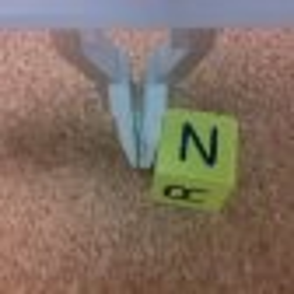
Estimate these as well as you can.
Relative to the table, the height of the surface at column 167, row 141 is 4 cm.
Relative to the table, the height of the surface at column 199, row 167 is 4 cm.
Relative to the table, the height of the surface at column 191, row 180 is 3 cm.
